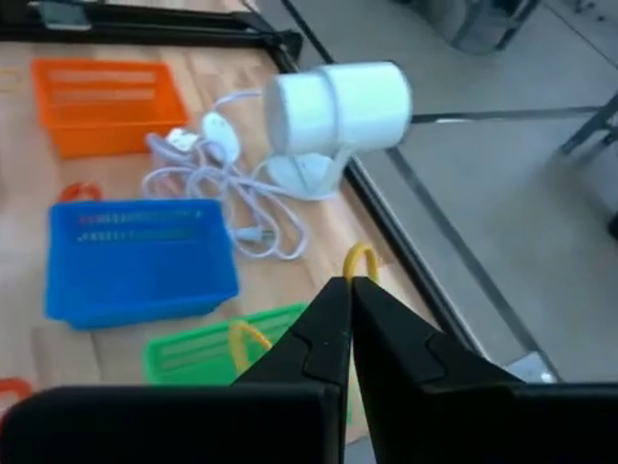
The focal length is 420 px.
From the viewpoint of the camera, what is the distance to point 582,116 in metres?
3.37

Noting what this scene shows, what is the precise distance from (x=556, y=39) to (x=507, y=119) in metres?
2.08

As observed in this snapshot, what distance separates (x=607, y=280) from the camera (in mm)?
2204

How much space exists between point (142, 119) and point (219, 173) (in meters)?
0.14

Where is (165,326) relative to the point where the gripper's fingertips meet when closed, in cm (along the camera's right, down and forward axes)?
(-15.1, 7.2, 29.8)

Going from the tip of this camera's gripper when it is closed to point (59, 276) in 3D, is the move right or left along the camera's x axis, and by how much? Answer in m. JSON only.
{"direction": "left", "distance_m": 0.221}

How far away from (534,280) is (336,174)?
6.119ft

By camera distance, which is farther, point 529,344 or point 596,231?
point 596,231

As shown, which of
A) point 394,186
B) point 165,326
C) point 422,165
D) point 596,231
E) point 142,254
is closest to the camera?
point 165,326

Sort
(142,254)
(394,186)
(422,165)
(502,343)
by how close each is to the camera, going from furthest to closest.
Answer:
(422,165) > (394,186) > (502,343) > (142,254)

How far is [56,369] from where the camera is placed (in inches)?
14.03

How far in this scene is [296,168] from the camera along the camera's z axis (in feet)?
1.88

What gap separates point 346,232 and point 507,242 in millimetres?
1839

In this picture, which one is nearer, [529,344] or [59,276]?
[59,276]

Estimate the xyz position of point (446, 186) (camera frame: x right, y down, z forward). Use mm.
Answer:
(733, -244, 2234)

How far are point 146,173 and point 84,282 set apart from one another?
15.5cm

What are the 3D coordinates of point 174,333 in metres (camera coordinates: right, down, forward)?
(-0.129, 0.097, 0.406)

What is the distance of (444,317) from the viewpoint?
508 mm

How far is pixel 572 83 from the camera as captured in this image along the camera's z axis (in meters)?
3.65

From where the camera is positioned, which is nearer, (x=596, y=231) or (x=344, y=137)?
(x=344, y=137)

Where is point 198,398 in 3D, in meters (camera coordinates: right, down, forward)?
(-0.009, 0.014, 0.036)

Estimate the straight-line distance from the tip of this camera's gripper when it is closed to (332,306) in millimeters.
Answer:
24

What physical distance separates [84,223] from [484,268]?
1.88 metres

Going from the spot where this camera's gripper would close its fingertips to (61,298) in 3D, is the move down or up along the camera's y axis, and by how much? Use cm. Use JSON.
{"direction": "down", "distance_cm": 3.5}

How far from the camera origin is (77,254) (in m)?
0.41

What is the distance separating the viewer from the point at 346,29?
287.0cm

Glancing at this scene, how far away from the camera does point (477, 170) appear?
2402mm
